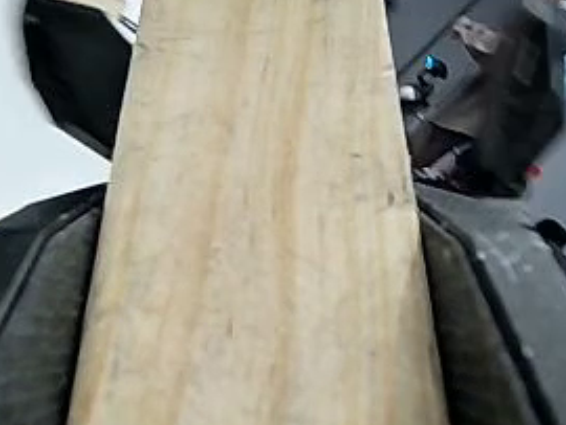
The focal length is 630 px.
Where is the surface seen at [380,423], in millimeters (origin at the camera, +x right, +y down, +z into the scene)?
(10, 23, 70)

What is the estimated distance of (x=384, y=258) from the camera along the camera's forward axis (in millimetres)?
80

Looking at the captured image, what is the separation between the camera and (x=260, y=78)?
9.3cm

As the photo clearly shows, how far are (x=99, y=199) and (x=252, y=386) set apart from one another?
0.04 m

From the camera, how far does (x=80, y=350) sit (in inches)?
2.95

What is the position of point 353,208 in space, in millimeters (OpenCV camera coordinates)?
(9, -1, 83)

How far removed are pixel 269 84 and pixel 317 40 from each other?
0.039 ft

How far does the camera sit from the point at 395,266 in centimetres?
7.9

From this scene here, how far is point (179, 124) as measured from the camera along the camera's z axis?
8.9 cm

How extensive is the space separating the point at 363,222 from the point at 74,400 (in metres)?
0.04

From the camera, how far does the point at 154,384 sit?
71 mm

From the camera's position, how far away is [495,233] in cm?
7.5

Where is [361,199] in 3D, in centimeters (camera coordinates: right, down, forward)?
(1.0, -0.2, 8.4)

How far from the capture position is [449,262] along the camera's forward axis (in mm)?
74

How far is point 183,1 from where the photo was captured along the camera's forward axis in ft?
0.34

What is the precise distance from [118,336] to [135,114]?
0.110 ft

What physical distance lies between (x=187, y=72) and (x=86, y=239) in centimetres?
3.0

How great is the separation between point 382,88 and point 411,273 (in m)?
0.03
